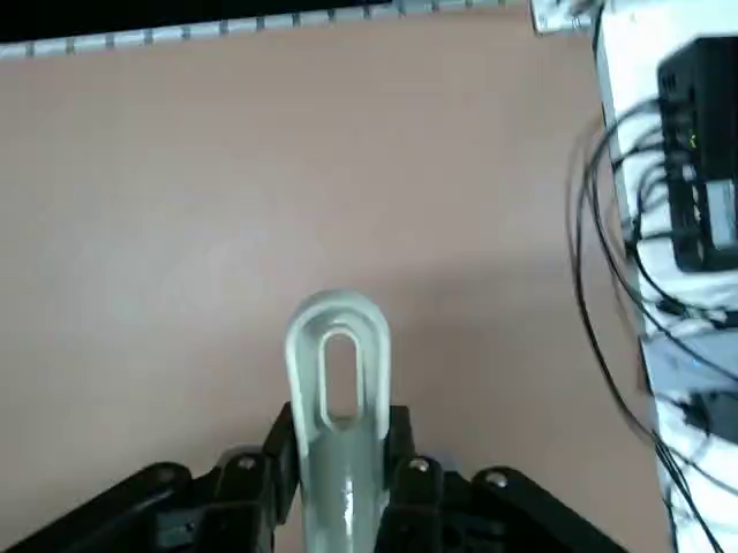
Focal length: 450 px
which farther the spot at pixel column 206, row 517 vs the spot at pixel column 194, row 242 = the spot at pixel column 194, row 242
the spot at pixel column 246, row 186 camera distance = 48.4 centimetres
true distance the spot at pixel column 437, row 282 to the spot at pixel column 88, row 152 = 39.8 centimetres
the spot at pixel column 218, row 73 distance to camera = 48.1 centimetres
measured depth of the spot at pixel column 595, row 285 = 53.0 centimetres
the spot at pixel column 437, row 282 distance from viewpoint = 50.8 centimetres
the spot at pixel column 88, row 152 observed depth = 46.4 centimetres
